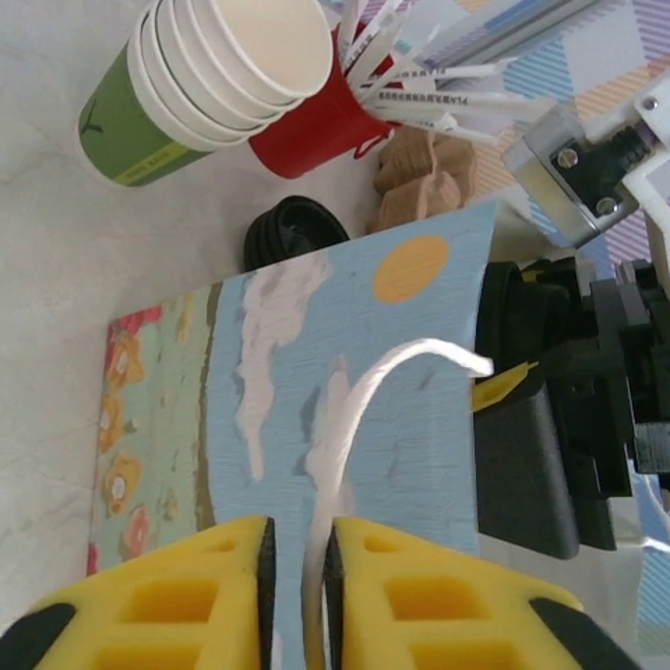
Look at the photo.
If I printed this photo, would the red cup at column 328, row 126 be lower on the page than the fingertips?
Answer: No.
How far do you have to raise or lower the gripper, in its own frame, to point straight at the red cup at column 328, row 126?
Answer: Up 3.0 cm.
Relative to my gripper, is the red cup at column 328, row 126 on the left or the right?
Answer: Right.
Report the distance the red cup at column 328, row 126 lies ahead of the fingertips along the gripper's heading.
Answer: 41.9 cm.
